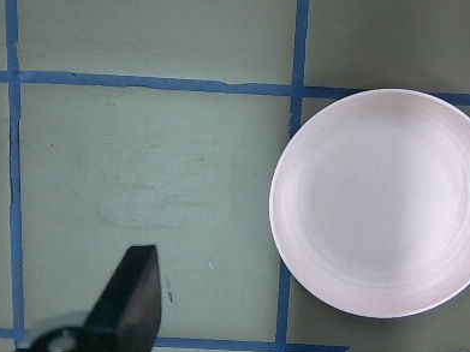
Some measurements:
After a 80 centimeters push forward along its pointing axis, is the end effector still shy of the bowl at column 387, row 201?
No.
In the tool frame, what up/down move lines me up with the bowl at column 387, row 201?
9.7 centimeters down.
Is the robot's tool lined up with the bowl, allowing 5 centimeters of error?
No.
